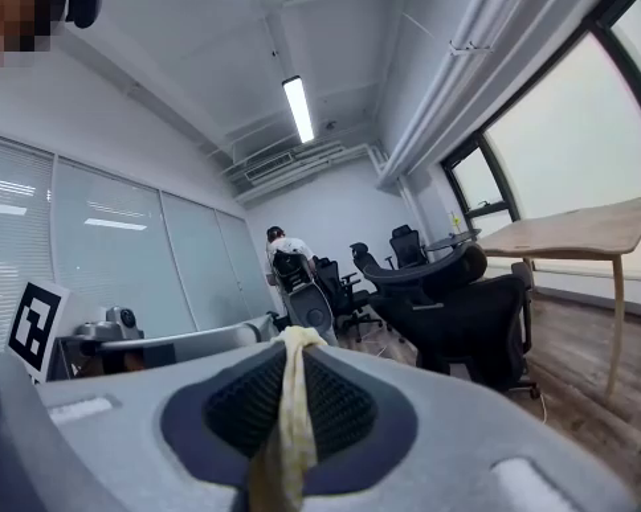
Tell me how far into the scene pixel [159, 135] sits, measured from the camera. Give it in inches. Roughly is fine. About 75 in.
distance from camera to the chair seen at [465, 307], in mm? About 552 mm.
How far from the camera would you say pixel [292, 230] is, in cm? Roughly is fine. About 417 cm.
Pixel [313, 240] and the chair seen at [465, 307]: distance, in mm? About 3671 mm.
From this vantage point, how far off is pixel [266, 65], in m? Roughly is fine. About 1.87 m.
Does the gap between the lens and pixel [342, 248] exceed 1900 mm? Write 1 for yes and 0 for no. 1
